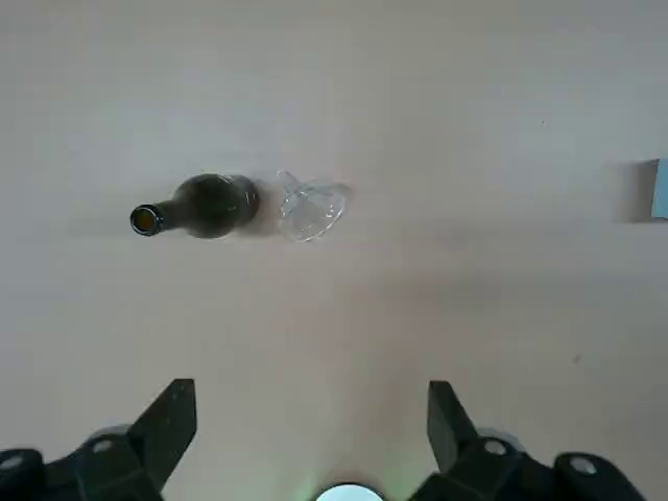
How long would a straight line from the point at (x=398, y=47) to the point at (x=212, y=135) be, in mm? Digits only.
311
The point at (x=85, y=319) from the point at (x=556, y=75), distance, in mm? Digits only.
856
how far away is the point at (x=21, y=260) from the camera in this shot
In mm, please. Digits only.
674
